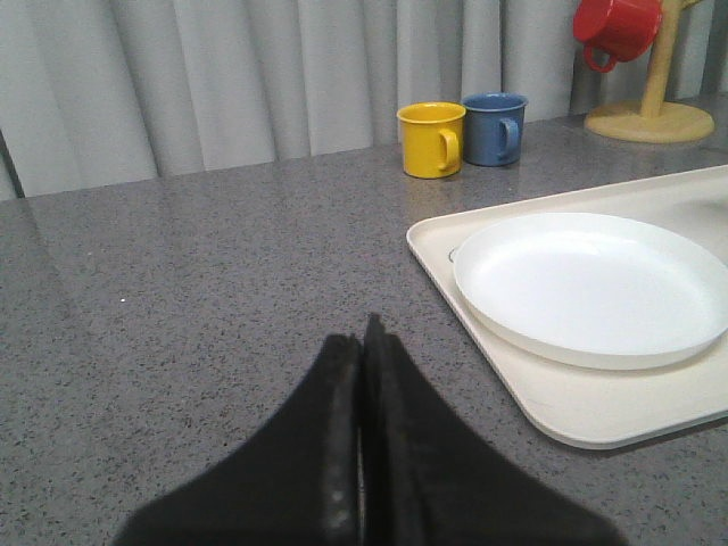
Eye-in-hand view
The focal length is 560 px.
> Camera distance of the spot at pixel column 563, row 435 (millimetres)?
about 286 millimeters
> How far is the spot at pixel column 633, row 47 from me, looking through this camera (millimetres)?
about 652 millimeters
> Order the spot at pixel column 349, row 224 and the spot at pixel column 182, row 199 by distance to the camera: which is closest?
the spot at pixel column 349, row 224
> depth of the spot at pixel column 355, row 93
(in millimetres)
about 710 millimeters
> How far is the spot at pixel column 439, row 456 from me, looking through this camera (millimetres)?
about 73 millimeters
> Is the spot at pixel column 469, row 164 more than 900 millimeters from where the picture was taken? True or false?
false
